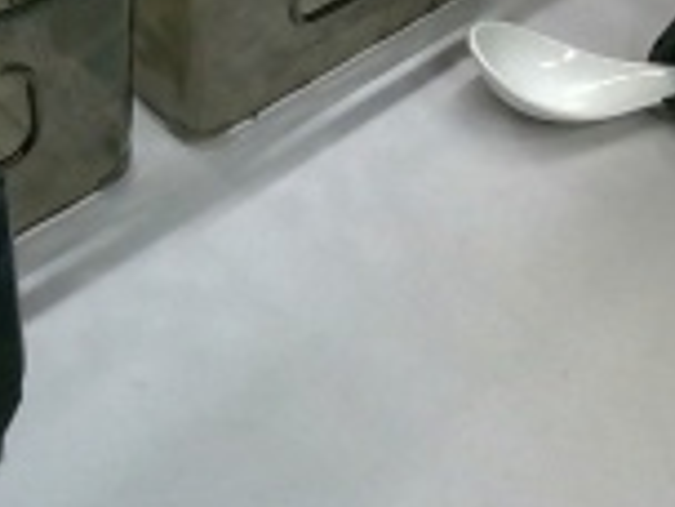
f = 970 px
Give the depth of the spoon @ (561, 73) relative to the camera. 31.9cm.
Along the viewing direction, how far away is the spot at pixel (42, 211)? 25.6cm.
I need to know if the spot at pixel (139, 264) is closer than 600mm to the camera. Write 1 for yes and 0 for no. 1
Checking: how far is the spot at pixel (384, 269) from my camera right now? 27.1cm.
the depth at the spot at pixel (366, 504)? 22.9cm.
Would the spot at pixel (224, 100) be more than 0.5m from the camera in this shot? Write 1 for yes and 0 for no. 0
